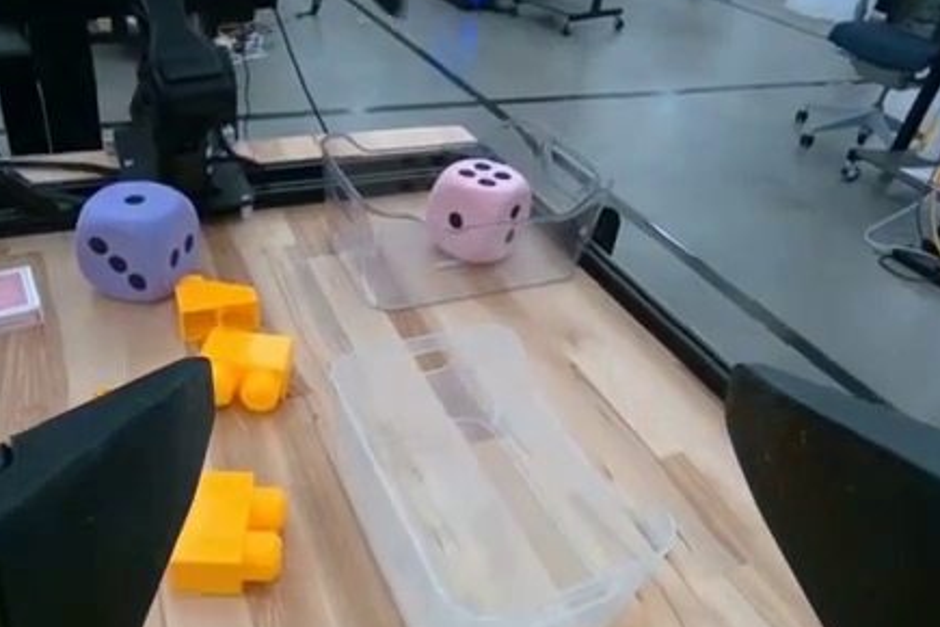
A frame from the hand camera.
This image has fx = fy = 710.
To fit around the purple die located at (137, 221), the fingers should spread 10.0 centimeters.
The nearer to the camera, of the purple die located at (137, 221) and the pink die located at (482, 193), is the purple die.
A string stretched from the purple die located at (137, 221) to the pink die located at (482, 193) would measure 31.3 centimeters.
